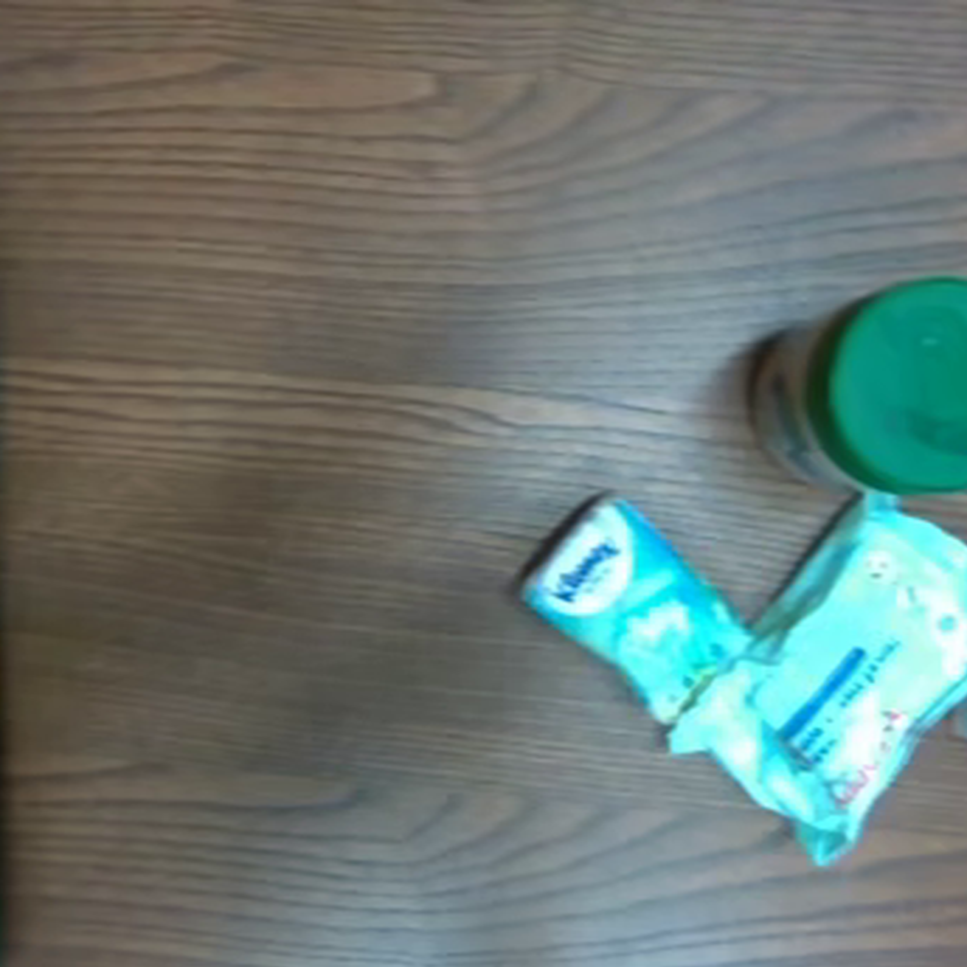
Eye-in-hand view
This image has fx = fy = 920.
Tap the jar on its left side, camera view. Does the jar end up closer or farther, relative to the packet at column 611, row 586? farther
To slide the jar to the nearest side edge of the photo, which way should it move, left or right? right
